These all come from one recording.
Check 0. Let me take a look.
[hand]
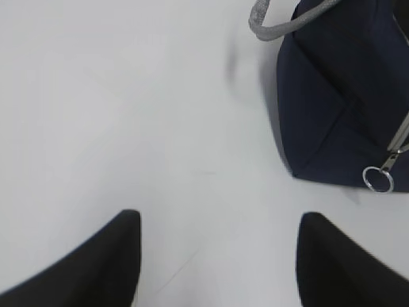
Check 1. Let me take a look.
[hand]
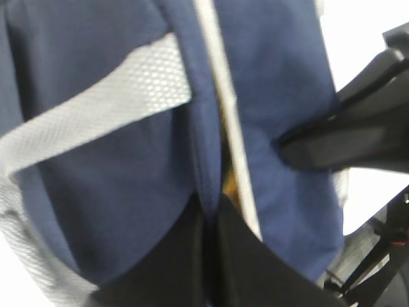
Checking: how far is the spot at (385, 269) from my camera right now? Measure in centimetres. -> About 46.6 cm
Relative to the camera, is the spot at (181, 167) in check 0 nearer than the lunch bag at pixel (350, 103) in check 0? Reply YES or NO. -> NO
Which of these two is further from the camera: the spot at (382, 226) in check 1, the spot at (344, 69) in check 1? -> The spot at (382, 226) in check 1
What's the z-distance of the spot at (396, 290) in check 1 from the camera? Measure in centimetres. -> About 46.2 cm
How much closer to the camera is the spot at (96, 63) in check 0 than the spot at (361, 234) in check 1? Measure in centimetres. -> 100.6 cm
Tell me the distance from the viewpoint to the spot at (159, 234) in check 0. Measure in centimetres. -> About 35.4 cm
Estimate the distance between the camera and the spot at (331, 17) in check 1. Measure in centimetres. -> About 39.2 cm
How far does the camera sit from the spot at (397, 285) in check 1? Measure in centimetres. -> About 46.0 cm
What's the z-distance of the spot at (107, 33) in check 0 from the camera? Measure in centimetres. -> About 51.6 cm
